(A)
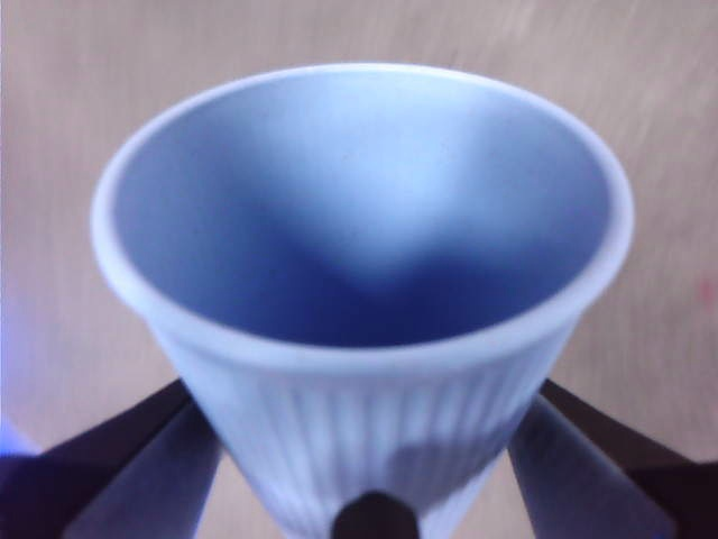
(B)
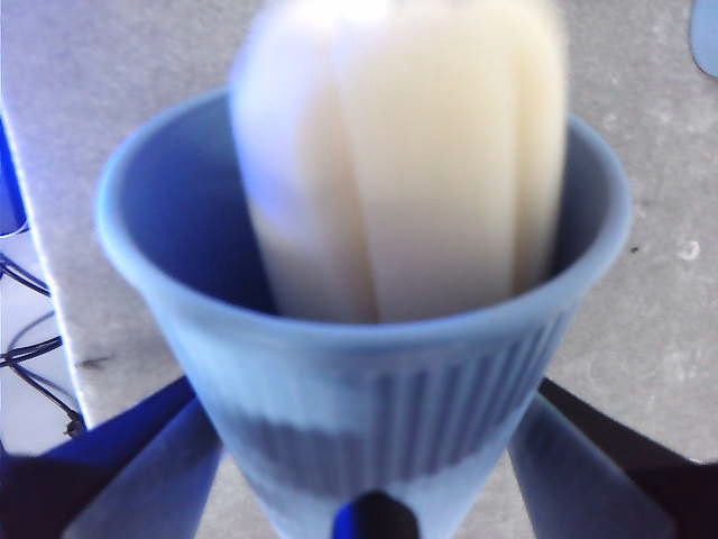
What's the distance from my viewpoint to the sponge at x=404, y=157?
The depth of the sponge at x=404, y=157 is 100mm.
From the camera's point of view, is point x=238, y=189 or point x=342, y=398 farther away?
Of point x=342, y=398 and point x=238, y=189, the more remote from the camera is point x=238, y=189.
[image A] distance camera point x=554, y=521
The distance between the lens and point x=554, y=521 is 97mm.
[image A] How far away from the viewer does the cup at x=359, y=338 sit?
The camera sees the cup at x=359, y=338 at a depth of 147mm.
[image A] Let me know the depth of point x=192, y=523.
The camera sees point x=192, y=523 at a depth of 103mm.
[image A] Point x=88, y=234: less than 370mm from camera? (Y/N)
Y
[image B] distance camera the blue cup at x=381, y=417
The blue cup at x=381, y=417 has a depth from the camera of 66mm.
